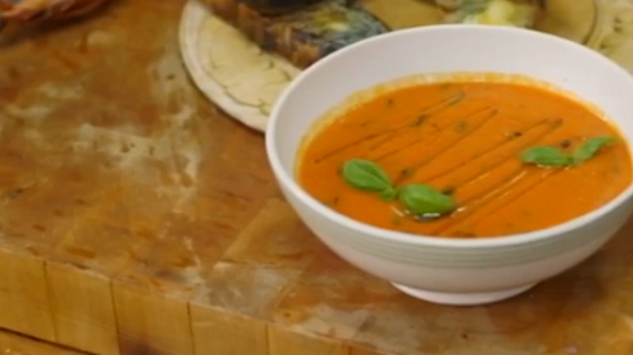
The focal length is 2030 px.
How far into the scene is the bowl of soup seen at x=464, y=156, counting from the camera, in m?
I'd say 0.994 m.
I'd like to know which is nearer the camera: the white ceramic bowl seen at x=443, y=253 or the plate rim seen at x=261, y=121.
Should be the white ceramic bowl.
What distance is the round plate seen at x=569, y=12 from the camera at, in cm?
119.4 cm.
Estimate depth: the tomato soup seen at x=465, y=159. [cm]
99.3 cm or so.
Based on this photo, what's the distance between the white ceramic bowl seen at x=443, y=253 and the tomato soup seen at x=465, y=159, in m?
Roughly 0.086 m in a straight line.
